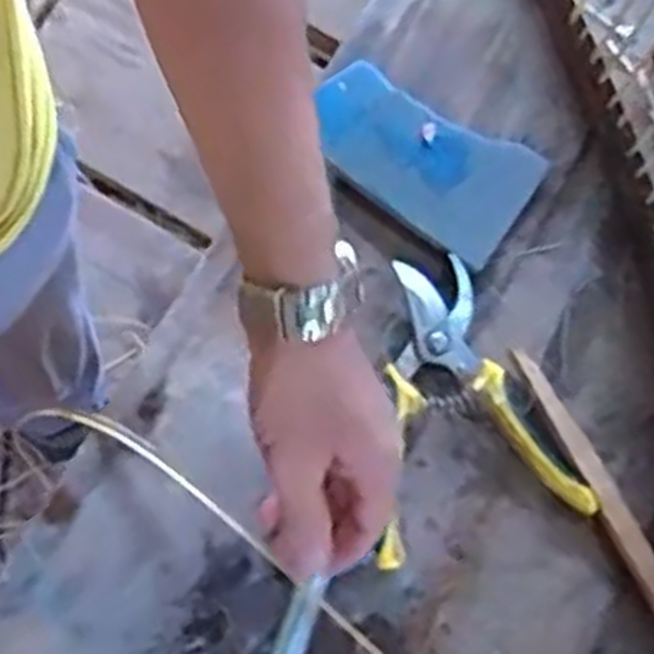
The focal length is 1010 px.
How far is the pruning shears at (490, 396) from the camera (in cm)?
61.9
